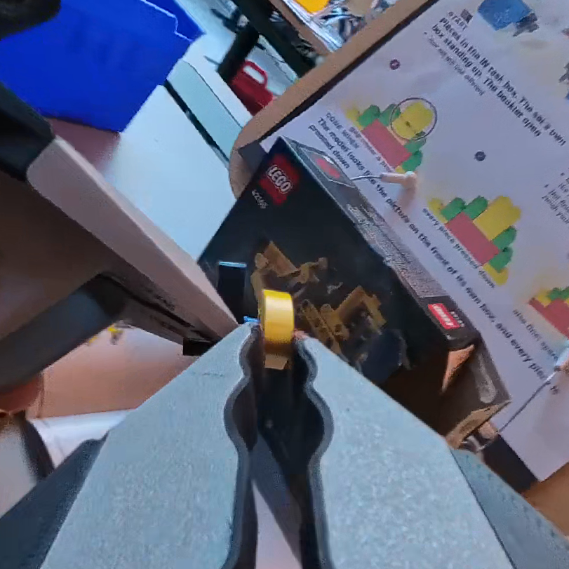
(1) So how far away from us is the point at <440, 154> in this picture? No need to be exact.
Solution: 39 centimetres
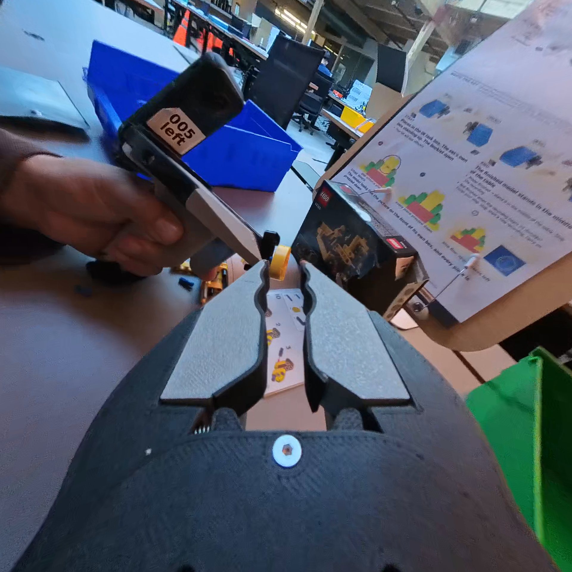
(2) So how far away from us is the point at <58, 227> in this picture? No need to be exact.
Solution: 19 centimetres
